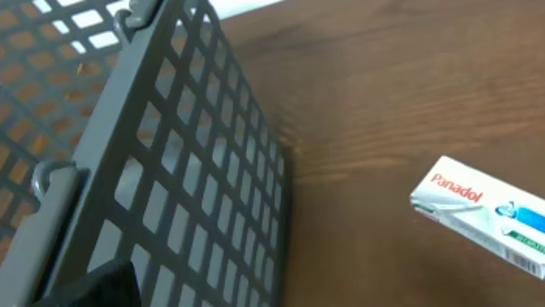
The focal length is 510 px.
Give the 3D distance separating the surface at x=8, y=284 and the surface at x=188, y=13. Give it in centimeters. About 20.2 cm
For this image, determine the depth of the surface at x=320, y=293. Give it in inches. About 17.0 in
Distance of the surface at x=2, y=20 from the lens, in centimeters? About 46.0 cm
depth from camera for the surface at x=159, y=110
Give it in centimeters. About 28.2 cm
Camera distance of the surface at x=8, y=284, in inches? About 7.1 in
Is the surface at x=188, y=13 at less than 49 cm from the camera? Yep
